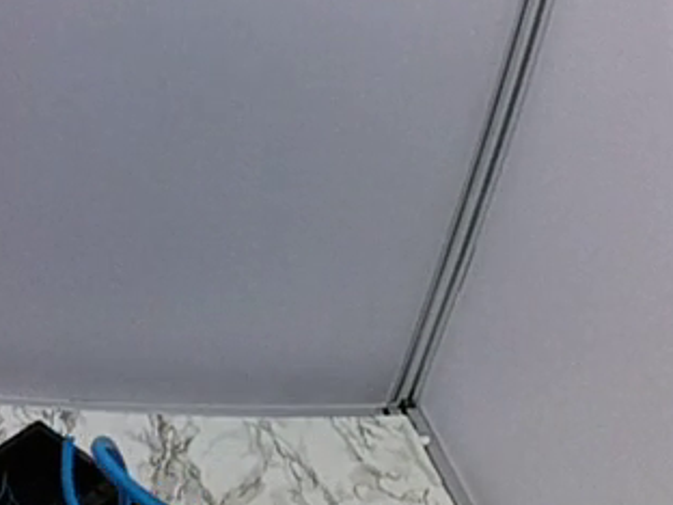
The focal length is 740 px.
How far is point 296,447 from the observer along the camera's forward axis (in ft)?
3.102

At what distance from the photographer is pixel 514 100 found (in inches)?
35.64

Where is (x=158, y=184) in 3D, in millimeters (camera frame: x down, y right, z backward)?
(-78, -208, -850)

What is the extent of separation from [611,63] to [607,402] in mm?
352

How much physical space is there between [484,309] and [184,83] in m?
0.471

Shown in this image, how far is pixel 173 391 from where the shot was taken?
3.309 feet

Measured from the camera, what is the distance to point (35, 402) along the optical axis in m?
0.887

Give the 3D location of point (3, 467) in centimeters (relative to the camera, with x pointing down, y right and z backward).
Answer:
(22.7, -34.0, -69.6)

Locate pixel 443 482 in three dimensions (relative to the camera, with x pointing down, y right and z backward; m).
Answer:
(0.304, 0.141, -0.947)

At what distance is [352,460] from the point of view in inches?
37.31

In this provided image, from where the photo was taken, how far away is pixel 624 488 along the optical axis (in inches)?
26.63

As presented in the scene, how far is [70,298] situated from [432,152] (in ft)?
1.620

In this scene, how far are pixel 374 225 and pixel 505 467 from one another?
34.9 cm

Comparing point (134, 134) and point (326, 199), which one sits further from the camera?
point (326, 199)

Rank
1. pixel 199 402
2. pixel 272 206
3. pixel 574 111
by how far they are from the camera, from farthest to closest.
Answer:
pixel 199 402 → pixel 272 206 → pixel 574 111

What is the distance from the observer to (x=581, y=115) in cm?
78.1

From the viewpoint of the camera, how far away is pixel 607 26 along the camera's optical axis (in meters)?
0.742

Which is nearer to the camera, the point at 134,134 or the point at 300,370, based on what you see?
the point at 134,134

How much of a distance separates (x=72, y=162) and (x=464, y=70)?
1.579 feet

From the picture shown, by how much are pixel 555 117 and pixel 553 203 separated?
0.329ft

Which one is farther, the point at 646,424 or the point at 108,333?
the point at 108,333

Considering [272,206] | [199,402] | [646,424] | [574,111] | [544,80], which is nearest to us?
[646,424]

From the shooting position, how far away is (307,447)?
951 millimetres
